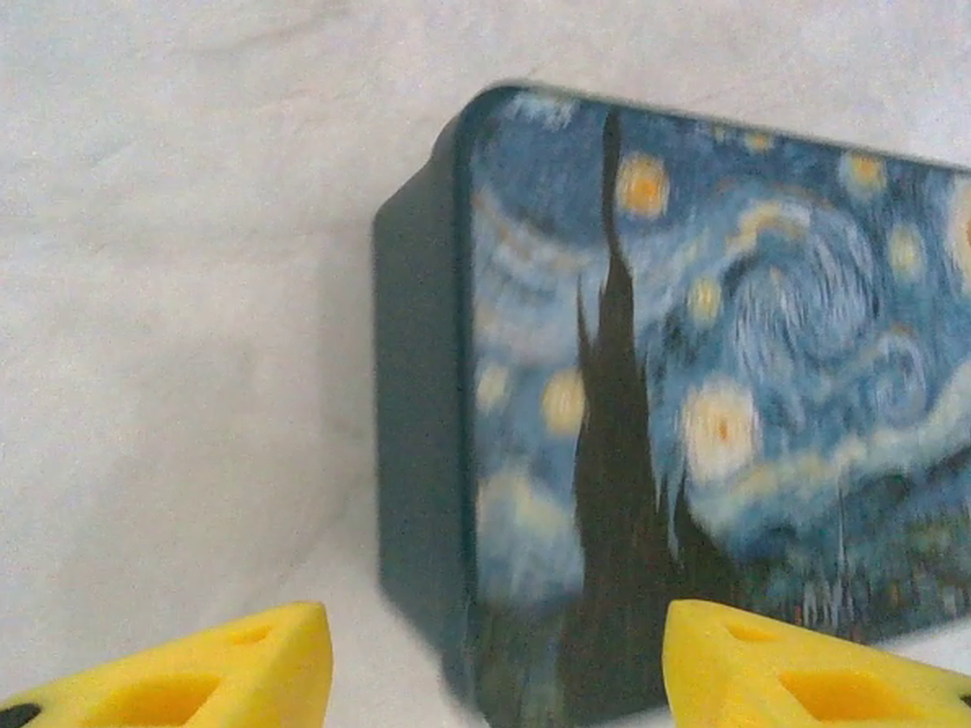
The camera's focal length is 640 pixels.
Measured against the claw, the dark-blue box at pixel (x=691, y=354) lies right.
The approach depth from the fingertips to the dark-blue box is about two inches.
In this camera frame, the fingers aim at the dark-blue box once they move up.
